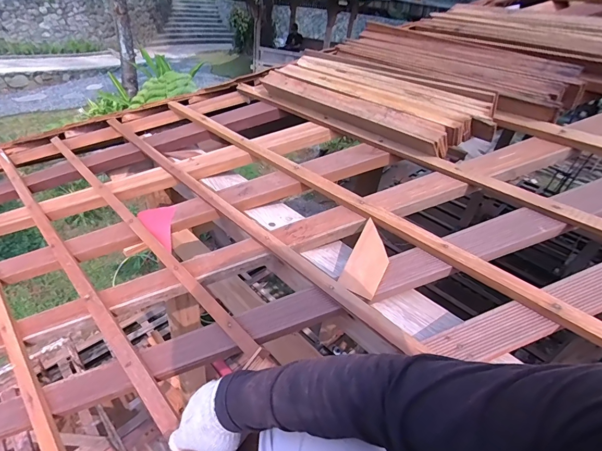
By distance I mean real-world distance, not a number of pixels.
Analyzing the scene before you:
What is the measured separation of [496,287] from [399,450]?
0.400 m

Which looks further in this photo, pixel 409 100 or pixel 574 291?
pixel 409 100

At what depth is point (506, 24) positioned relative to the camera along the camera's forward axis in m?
1.027

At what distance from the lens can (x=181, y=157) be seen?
118.5 centimetres

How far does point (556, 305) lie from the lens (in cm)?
59.7

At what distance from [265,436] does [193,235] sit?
1.220 meters

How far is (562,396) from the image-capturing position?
242mm

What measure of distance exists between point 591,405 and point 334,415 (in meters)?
0.239

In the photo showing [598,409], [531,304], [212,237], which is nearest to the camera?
[598,409]

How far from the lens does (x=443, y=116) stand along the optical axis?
832 mm

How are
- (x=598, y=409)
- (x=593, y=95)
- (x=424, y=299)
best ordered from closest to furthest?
(x=598, y=409), (x=424, y=299), (x=593, y=95)

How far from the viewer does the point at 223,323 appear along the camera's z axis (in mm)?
698

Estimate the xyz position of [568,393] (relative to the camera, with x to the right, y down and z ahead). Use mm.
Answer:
(178, 113, 240)

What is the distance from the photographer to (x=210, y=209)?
92.3cm

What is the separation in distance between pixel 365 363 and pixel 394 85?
79.5 centimetres

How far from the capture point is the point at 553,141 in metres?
0.832

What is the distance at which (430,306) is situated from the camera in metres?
0.745

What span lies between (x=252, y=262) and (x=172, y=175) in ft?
1.435

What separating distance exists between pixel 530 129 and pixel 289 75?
0.680 m

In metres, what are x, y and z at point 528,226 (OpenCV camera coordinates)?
(0.459, 0.001, 0.724)

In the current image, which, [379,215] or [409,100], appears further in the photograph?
[409,100]

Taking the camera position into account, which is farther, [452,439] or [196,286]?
[196,286]

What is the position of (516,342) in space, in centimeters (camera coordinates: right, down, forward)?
(36.9, 20.2, 61.4)
